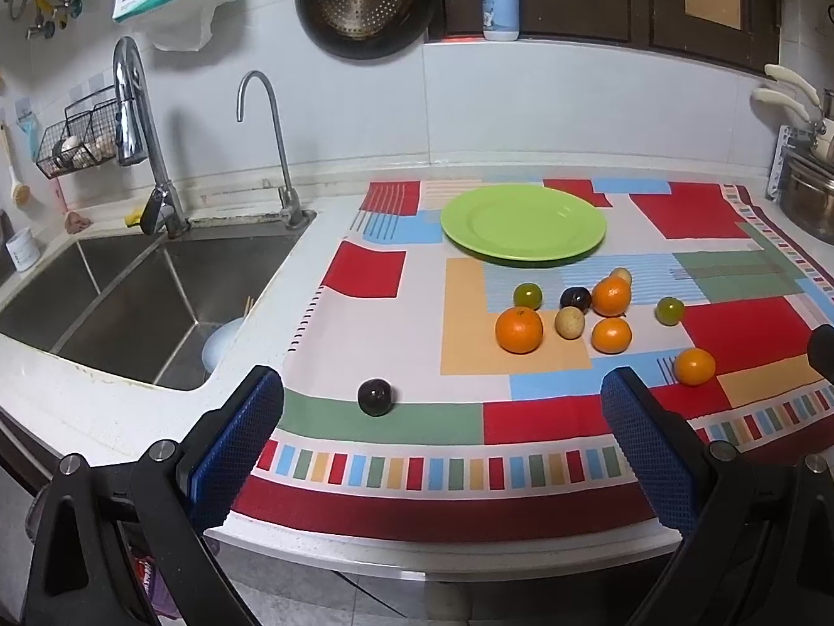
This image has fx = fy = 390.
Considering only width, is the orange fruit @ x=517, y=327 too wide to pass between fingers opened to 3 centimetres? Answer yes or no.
Yes

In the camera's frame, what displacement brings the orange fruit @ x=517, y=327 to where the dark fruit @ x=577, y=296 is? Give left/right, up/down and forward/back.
6.4 centimetres to the right; 2.1 centimetres up; 3.6 centimetres forward

